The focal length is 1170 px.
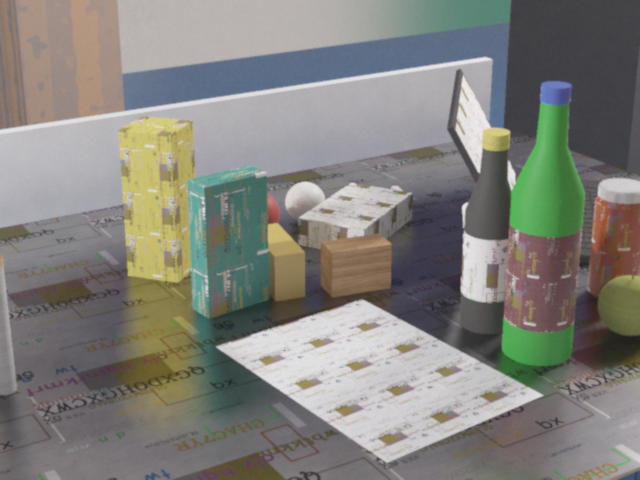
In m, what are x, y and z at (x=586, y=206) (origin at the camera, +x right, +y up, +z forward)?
(0.385, 0.048, 1.694)

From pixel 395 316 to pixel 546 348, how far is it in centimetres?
19.9

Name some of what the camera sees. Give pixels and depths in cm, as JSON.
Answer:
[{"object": "jar", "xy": [615, 233], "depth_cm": 138.0}]

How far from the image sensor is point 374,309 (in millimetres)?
1399

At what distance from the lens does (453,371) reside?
4.115 ft

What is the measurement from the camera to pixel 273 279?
55.78 inches

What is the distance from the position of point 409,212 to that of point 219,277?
39.9 centimetres

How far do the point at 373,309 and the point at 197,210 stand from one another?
243 mm

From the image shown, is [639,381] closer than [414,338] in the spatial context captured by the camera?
Yes

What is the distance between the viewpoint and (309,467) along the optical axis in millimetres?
1081

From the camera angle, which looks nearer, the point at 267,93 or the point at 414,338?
the point at 414,338

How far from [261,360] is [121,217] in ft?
1.630

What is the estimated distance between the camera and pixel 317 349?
4.273 ft

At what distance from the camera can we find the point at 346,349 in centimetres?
130.2

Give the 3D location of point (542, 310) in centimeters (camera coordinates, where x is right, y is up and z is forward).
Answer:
(23.6, -7.5, 124.2)

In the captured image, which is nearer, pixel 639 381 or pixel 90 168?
pixel 639 381

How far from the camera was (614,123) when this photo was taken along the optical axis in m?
3.348

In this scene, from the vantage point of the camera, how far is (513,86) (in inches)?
145.56
